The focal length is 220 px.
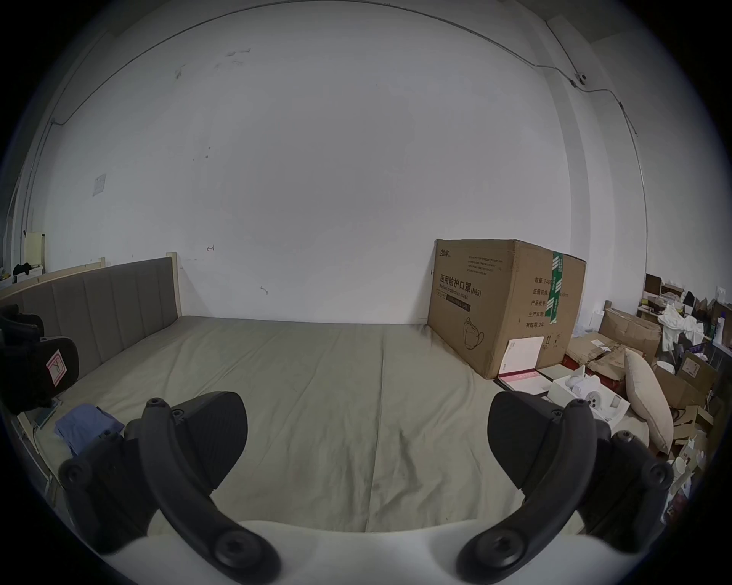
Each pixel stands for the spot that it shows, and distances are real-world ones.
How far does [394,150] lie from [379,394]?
1.153 meters

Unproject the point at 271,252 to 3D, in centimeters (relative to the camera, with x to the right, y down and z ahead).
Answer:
(-49.2, -21.0, 104.6)

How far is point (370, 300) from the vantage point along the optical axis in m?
1.177

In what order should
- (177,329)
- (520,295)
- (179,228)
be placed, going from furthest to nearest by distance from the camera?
(179,228) > (177,329) > (520,295)

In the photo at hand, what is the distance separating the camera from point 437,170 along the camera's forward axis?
105.3cm

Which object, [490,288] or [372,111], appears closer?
[490,288]

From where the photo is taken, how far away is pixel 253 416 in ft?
1.411

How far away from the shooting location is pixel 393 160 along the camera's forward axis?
40.10 inches

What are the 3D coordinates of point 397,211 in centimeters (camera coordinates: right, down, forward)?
(16.7, -43.1, 109.1)

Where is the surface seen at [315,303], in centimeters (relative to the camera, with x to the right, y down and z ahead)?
(-26.8, 5.5, 113.7)

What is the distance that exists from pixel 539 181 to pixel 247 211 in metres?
1.938

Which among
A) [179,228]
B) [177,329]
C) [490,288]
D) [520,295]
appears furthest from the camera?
[179,228]

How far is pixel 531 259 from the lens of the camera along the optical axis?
0.591 m

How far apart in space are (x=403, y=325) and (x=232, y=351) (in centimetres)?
86.5

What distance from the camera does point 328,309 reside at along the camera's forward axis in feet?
3.784

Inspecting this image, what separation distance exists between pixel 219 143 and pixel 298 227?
741mm

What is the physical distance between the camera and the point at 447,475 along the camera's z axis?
309mm

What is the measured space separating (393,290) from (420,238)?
32.8 cm

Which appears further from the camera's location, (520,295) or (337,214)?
(337,214)

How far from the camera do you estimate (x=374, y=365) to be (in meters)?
0.749

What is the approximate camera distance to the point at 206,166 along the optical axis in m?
0.869

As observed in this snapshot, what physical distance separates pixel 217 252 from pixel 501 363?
143.1 cm

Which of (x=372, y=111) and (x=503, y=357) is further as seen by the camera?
(x=372, y=111)
